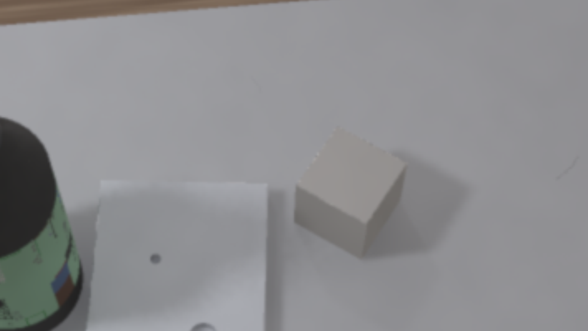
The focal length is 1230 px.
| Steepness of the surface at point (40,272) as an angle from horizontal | 90 deg |
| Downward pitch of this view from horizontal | 60 deg |
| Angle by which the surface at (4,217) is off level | 60 deg |
